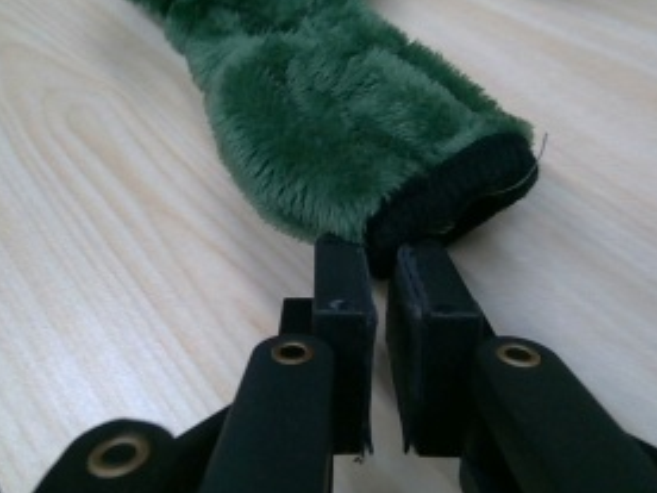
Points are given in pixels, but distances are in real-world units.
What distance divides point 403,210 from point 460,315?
0.024 metres

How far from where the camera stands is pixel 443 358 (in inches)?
2.84

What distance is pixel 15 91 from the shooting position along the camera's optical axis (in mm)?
179

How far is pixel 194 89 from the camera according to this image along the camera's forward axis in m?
0.167

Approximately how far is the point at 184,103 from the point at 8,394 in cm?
9.6

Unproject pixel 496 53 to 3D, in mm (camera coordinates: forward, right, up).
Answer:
(155, 51, 58)

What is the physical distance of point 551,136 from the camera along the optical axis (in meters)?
0.139

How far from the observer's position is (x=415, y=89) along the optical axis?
9.5 cm

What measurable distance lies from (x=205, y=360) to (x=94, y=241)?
0.167 ft

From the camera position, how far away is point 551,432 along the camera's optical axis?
0.056 metres

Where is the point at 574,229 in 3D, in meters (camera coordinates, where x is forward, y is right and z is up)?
(0.127, 0.060, 0.004)

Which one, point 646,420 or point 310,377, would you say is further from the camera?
point 646,420

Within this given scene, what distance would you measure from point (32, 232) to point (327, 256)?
10.8 centimetres

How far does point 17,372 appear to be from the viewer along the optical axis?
0.131 m

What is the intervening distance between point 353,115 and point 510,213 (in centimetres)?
5.6

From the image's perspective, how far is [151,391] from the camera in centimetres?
12.4

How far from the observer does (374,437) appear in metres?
0.108

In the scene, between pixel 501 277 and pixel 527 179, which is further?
pixel 501 277

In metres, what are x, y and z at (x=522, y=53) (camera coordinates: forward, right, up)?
(0.153, 0.058, 0.058)

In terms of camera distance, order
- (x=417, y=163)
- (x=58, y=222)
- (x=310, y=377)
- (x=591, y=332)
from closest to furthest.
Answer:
(x=310, y=377)
(x=417, y=163)
(x=591, y=332)
(x=58, y=222)

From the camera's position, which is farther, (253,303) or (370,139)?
(253,303)

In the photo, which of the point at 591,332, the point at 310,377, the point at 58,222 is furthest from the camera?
the point at 58,222

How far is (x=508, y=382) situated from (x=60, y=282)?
123mm
